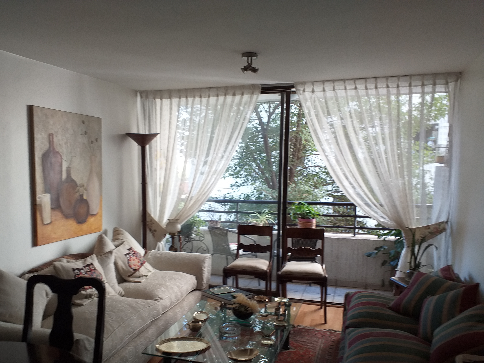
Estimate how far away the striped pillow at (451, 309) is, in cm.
252.2
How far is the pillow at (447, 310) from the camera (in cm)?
252.2
